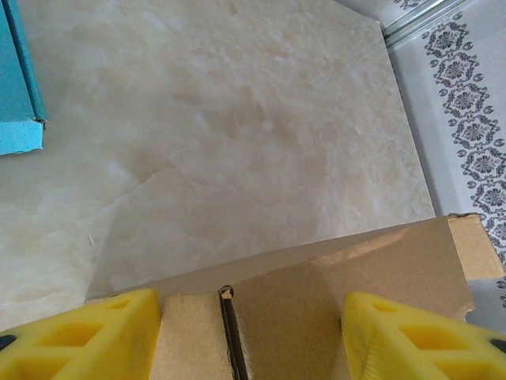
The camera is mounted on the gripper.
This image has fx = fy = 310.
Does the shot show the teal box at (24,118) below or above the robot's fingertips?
above
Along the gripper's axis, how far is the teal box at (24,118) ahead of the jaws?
8.9 cm
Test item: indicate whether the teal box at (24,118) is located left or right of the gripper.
left
